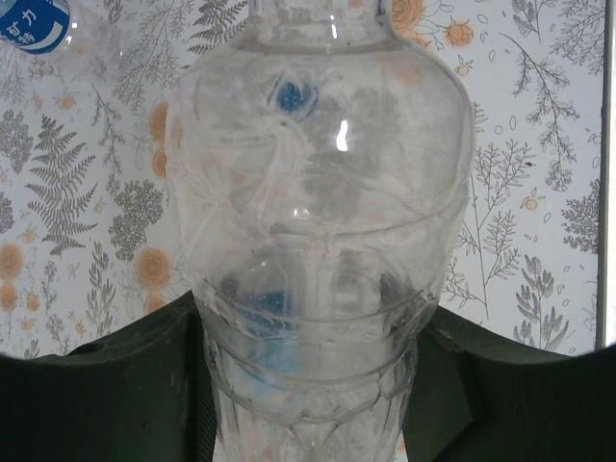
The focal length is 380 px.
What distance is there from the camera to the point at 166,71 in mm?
376

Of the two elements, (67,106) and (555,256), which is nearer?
(555,256)

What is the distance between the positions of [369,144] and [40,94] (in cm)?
37.5

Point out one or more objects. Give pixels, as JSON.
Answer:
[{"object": "clear bottle", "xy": [318, 212]}]

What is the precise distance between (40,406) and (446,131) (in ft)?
1.072

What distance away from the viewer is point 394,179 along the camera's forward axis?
31.7 centimetres

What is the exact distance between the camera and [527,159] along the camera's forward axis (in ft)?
0.937

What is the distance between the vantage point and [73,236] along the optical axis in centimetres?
40.4

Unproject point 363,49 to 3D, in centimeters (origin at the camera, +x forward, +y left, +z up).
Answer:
(33.4, -5.3, 16.2)

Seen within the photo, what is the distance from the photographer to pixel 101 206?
0.394 meters

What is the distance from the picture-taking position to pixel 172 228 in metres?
0.370

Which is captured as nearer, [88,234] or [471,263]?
[471,263]

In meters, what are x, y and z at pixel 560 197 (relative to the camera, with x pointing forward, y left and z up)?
(0.279, -0.191, 0.025)

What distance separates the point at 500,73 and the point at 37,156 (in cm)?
47.4

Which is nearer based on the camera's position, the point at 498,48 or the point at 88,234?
the point at 498,48

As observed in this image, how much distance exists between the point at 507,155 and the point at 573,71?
0.075 m

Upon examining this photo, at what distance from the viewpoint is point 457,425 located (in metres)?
0.072

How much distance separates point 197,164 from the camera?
1.151ft
